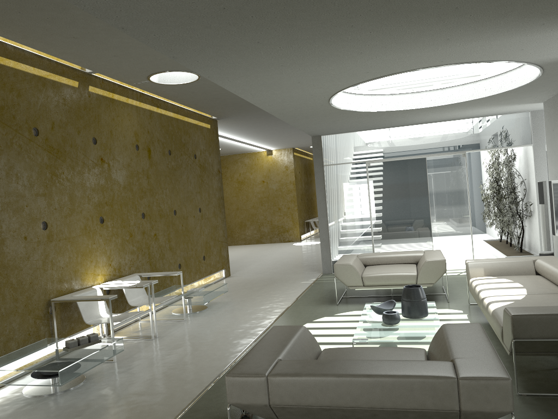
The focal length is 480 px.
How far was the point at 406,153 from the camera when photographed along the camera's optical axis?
901cm

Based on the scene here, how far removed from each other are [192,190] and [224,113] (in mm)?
1780

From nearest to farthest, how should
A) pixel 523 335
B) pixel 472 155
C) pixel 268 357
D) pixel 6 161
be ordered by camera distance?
pixel 268 357 < pixel 523 335 < pixel 6 161 < pixel 472 155

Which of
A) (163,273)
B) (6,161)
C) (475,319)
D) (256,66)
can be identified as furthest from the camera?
(163,273)

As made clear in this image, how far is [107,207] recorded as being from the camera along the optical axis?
6.26 meters

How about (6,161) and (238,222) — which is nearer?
(6,161)

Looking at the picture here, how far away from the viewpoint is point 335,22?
10.9 feet

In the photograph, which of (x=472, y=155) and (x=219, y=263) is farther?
(x=472, y=155)

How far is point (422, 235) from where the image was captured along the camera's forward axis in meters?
8.95

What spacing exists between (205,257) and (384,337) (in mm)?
5294

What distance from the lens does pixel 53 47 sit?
5.07 meters

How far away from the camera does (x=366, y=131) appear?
30.1ft

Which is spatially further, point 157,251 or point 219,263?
point 219,263

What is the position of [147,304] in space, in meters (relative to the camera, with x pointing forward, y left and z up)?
(5.98, 1.62, -1.17)

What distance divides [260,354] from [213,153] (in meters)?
7.31

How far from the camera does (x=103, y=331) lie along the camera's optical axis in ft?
19.8

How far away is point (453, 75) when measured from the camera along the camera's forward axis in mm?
6442

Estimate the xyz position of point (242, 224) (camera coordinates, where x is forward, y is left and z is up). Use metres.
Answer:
(17.46, 1.33, -0.54)

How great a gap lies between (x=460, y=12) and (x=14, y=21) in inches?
148

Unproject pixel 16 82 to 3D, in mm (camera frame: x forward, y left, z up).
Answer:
(4924, 2674, 1291)

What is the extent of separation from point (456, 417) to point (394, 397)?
1.06 feet

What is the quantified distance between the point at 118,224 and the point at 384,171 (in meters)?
4.98

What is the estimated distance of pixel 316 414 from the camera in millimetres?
2637
